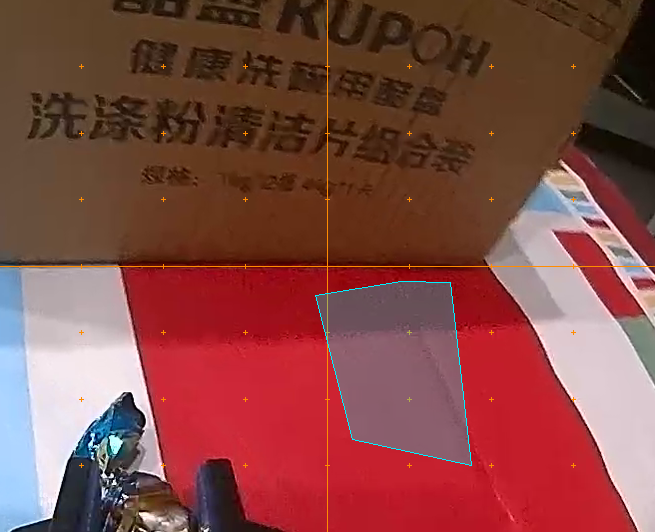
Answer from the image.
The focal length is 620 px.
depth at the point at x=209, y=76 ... 14 cm
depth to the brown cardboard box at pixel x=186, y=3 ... 12 cm
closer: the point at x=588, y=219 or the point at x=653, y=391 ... the point at x=653, y=391
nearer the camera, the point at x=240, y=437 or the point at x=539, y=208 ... the point at x=240, y=437
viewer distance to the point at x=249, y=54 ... 14 cm
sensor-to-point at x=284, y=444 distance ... 15 cm
